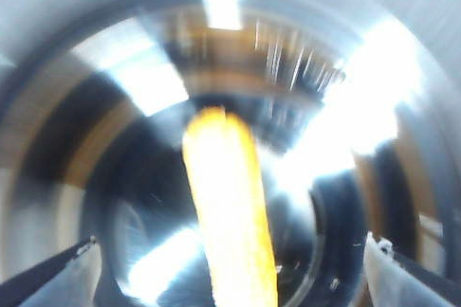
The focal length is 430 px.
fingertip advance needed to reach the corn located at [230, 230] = 3.6 inches.
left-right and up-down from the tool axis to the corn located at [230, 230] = Left: 0.2 inches, then down: 1.8 inches.
